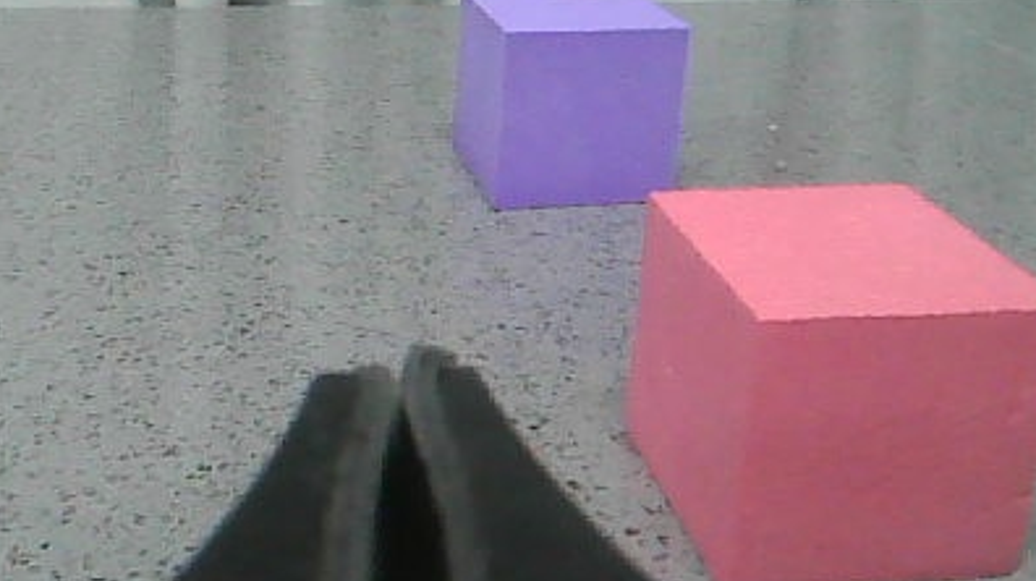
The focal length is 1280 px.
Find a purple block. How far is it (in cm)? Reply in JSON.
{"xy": [571, 92], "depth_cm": 40.2}
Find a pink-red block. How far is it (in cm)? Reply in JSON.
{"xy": [841, 380], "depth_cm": 22.9}
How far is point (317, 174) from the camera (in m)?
0.440
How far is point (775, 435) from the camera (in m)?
0.231
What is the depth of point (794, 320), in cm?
22.3
